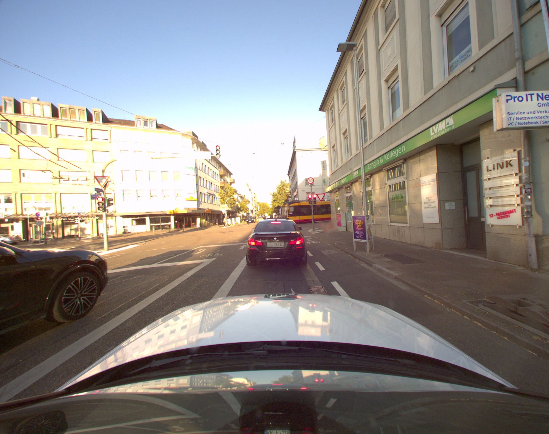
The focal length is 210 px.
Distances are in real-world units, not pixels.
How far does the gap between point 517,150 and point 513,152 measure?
0.15m

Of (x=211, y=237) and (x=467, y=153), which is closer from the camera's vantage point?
(x=467, y=153)

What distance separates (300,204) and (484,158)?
84.9ft

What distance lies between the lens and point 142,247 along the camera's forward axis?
515 inches

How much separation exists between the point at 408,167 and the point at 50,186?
41.7 m

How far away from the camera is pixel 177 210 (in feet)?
108

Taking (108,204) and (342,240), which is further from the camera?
(108,204)

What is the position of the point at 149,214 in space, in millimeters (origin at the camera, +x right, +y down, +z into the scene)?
(-19812, -251, 31482)

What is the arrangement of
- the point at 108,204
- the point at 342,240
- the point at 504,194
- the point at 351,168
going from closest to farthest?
the point at 504,194
the point at 342,240
the point at 351,168
the point at 108,204

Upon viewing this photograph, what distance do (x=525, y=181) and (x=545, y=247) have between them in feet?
4.25

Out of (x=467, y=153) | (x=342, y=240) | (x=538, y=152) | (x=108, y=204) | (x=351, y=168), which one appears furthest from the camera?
(x=108, y=204)

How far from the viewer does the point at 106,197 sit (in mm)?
30904

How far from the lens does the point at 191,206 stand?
3620 cm

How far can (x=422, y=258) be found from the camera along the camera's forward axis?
5.55 meters

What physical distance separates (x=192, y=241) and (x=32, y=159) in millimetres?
31919

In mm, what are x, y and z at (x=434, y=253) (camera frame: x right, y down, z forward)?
(4565, 1091, 5990)

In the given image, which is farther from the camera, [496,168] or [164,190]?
[164,190]

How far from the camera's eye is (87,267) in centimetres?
363

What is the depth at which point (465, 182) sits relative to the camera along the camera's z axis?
6274 millimetres

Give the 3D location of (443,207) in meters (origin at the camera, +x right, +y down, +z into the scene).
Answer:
(5.15, -0.25, 6.41)

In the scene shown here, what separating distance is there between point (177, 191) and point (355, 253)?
34.7 meters

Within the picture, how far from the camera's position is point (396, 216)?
8.99 metres

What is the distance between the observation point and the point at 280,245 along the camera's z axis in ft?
18.9
